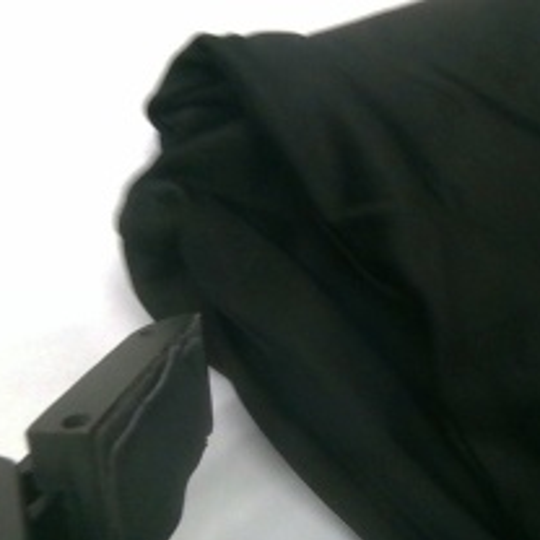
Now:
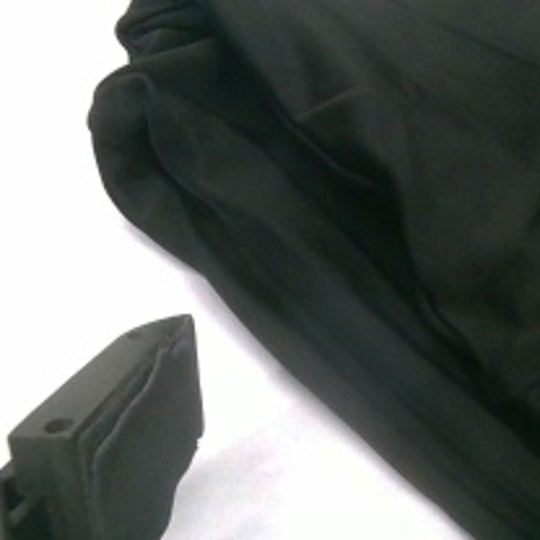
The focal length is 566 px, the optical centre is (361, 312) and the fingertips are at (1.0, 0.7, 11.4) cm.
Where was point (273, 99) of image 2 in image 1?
[304, 193]
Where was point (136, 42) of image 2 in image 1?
[167, 121]
